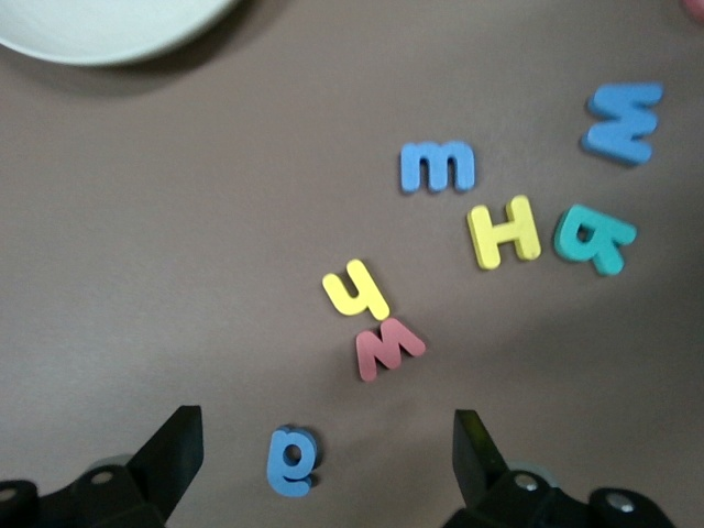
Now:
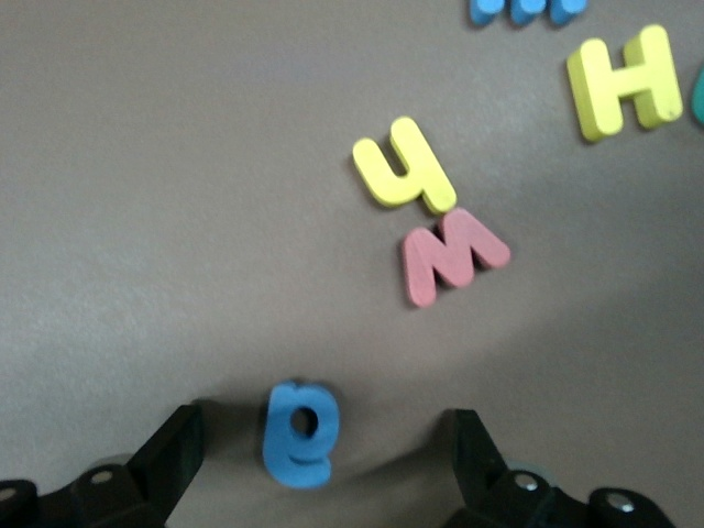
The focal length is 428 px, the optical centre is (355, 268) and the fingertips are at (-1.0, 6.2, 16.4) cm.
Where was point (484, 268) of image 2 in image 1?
[408, 356]
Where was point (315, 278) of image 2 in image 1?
[300, 360]
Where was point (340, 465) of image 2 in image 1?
[317, 483]
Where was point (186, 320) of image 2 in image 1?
[220, 386]
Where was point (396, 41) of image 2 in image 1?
[353, 205]
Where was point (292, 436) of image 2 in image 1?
[285, 463]
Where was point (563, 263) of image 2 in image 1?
[463, 352]
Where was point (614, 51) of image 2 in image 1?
[498, 210]
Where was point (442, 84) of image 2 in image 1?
[383, 233]
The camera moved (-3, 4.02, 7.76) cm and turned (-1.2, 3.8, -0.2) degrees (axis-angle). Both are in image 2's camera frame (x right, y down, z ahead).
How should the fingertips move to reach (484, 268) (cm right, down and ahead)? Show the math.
Same point in image 1: (408, 356)
Lens distortion: small
Without the rotation = (408, 356) rotated by (1.2, -3.8, 0.2) degrees = (379, 346)
Disparity in x = 379 - 484 = -105 px
Pixels from centre = 379 - 355 = 24 px
Depth = (focal length * move right - pixels from centre * move ahead) / disparity = (428 * (-3) - 24 * 7.76) / (-105) = (-1284 - 186.24) / (-105) = -1470.24 / (-105) = 14.0 cm
Right of the camera = (x - centre x) * depth / focal length = (484 - 355) * 14.0 / 428 = 4.2 cm
Down from the camera = (y - centre y) * depth / focal length = (268 - 268) * 14.0 / 428 = 0.0 cm
From the fingertips = (right, down, depth) - fingertips = (4.2, 0.0, 14.0) - (-1.0, 6.2, 16.4) = (5.2, -6.2, -2.4) cm
Between the fingers? no
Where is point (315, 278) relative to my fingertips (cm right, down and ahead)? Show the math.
Same point in image 1: (300, 360)
Lens distortion: small
Without the rotation = (300, 360) rotated by (1.2, -3.8, 0.2) degrees = (271, 351)
Disparity in y = 351 - 278 = 73 px
Pixels from centre = 351 - 268 = 83 px
Depth = (focal length * move down - pixels from centre * move ahead) / disparity = (428 * 4.02 - 83 * 7.76) / 73 = (1720.56 - 644.08) / 73 = 1076.48 / 73 = 14.7 cm
Right of the camera = (x - centre x) * depth / focal length = (315 - 355) * 14.7 / 428 = -1.4 cm
Down from the camera = (y - centre y) * depth / focal length = (278 - 268) * 14.7 / 428 = 0.3 cm
From the fingertips = (right, down, depth) - fingertips = (-1.4, 0.3, 14.7) - (-1.0, 6.2, 16.4) = (-0.4, -5.9, -1.7) cm
Between the fingers? no
